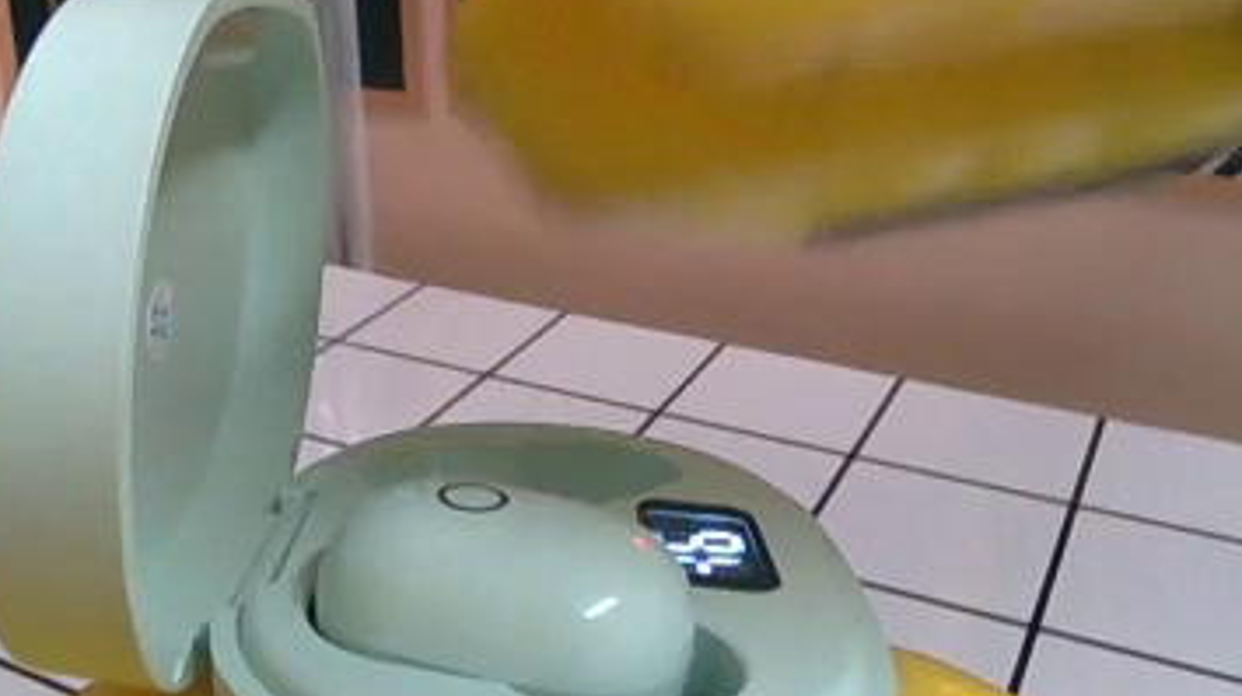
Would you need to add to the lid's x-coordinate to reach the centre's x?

yes

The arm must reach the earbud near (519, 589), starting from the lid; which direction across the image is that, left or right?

right

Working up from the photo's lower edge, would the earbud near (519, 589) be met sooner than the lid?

yes

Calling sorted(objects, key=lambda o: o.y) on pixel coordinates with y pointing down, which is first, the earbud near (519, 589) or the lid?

the lid

